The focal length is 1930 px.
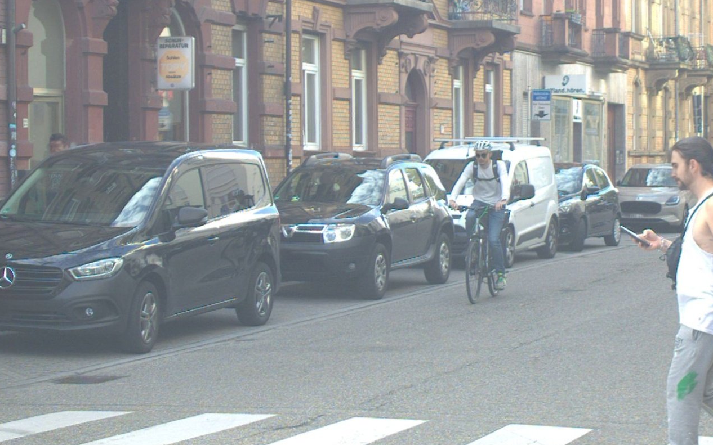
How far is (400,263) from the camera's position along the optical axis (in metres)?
22.7

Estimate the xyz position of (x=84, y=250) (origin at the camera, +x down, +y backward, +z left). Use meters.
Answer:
(0.24, -16.48, 2.33)

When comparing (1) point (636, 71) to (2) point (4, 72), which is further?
(1) point (636, 71)

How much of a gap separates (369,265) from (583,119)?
99.7 feet

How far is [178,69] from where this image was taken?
1081 inches

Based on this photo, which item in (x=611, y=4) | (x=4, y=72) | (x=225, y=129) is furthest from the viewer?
(x=611, y=4)

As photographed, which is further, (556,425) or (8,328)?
(8,328)

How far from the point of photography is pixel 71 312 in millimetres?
16328

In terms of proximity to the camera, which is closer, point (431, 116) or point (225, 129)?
point (225, 129)

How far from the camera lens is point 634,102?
57.4 m

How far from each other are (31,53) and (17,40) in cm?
36

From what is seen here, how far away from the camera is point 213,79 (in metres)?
29.3

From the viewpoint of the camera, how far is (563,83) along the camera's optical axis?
49020mm

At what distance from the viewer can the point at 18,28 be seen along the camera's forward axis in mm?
23779

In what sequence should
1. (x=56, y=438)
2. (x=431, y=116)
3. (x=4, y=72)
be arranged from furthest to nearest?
1. (x=431, y=116)
2. (x=4, y=72)
3. (x=56, y=438)

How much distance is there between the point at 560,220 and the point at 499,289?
8.22 meters

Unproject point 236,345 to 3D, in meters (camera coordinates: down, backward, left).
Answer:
(1.13, -17.71, 1.10)

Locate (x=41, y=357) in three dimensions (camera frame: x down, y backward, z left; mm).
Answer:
(1136, -16324, 2668)

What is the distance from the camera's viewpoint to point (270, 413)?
40.6 feet

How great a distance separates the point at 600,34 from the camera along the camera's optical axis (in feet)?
165

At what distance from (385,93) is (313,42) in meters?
4.19

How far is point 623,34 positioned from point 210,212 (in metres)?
38.1

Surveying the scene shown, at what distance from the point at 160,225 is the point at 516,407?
5.39 metres
